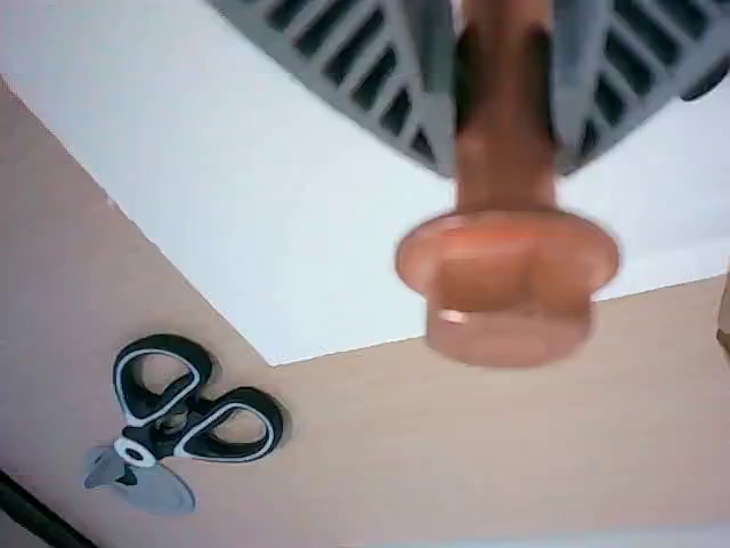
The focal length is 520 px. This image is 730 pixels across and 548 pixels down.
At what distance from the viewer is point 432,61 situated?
72 millimetres

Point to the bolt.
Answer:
(507, 275)
